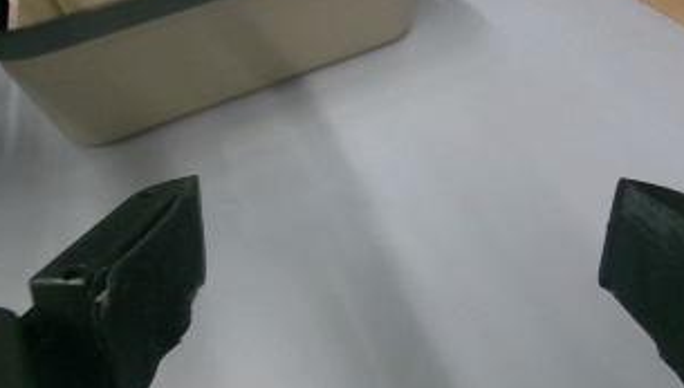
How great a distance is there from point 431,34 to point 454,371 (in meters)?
0.236

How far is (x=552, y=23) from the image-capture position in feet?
1.093

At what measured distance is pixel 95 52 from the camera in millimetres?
256

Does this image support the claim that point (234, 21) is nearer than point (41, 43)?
No

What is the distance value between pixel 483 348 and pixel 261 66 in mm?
211

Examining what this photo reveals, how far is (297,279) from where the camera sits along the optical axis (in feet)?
0.762

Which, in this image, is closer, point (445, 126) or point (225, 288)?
point (225, 288)

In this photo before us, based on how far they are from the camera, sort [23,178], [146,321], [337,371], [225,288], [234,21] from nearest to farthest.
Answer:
[146,321]
[337,371]
[225,288]
[234,21]
[23,178]

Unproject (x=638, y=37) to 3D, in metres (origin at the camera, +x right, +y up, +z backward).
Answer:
(0.196, 0.104, -0.313)

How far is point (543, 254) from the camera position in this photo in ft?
0.733

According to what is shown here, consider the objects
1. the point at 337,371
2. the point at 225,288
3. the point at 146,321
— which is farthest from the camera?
the point at 225,288

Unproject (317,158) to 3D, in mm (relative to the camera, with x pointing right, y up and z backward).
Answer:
(-14, 21, -280)

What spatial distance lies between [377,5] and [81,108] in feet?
0.622

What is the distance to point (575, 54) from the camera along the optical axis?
0.309 metres

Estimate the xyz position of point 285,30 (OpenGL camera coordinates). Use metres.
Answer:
(-0.034, 0.100, -0.295)

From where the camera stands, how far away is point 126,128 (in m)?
0.303

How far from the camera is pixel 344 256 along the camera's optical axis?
0.778ft

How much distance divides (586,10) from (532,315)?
244 millimetres

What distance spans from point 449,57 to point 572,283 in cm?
17.4

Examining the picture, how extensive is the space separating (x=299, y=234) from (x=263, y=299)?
0.038 meters

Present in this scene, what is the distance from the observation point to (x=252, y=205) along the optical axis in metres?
0.265

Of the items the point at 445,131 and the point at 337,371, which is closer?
the point at 337,371

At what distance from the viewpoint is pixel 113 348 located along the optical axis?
6.4 centimetres
